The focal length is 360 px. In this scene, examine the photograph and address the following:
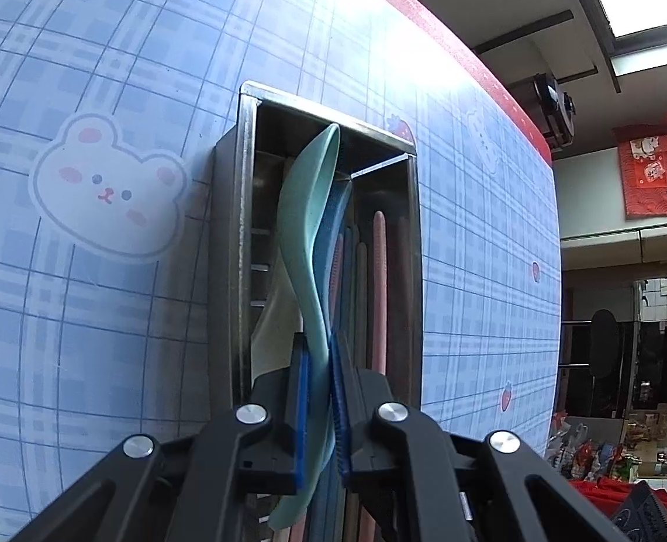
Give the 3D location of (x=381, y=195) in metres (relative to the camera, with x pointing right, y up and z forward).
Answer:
(0.025, 0.039, 0.181)

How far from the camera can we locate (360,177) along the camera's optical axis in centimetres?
19.1

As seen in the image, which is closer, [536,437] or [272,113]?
[272,113]

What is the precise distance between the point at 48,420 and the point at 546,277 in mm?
510

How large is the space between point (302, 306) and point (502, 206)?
0.296 meters

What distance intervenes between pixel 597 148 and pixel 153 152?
2.180m

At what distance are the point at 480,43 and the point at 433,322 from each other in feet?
4.267

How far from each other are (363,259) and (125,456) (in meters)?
0.148

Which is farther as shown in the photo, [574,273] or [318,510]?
[574,273]

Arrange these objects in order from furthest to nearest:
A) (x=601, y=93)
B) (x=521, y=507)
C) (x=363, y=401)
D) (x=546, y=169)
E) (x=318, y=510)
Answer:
(x=601, y=93)
(x=546, y=169)
(x=318, y=510)
(x=363, y=401)
(x=521, y=507)

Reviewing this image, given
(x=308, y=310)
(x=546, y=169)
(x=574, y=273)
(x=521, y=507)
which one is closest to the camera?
(x=521, y=507)

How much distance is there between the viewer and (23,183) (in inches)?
3.70

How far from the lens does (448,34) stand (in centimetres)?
31.0

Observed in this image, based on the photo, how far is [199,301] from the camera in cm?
14.1

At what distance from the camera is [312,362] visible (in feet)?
0.356

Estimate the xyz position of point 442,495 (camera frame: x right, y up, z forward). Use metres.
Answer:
(0.020, -0.040, 0.053)

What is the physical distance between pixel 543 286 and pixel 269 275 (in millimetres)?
392

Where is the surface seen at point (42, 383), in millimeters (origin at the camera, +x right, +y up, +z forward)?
(-106, -43, 96)

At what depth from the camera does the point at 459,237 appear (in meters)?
0.272

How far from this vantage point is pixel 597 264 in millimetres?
1600

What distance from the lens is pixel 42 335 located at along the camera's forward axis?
98 mm

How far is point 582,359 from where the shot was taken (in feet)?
8.918

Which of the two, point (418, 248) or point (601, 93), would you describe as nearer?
point (418, 248)
